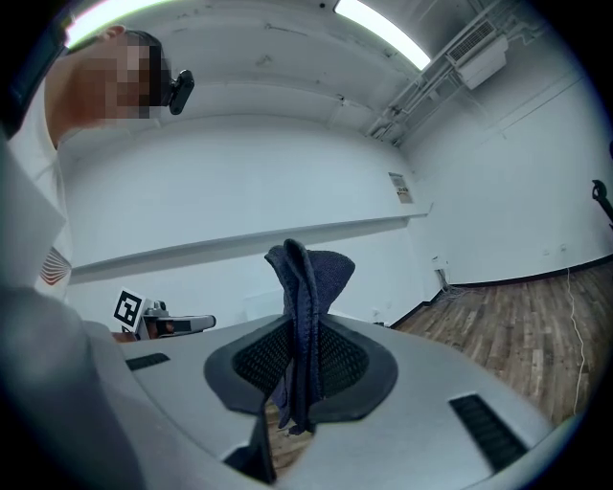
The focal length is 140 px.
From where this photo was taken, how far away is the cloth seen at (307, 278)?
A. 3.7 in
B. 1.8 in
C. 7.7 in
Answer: A
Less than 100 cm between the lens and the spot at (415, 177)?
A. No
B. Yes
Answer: A
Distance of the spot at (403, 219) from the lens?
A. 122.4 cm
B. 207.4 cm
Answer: B
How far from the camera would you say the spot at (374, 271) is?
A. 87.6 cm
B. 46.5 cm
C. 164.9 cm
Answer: C
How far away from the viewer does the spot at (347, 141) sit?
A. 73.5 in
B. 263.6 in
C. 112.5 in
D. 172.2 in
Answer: A
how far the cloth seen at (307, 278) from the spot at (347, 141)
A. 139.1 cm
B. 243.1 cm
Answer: B
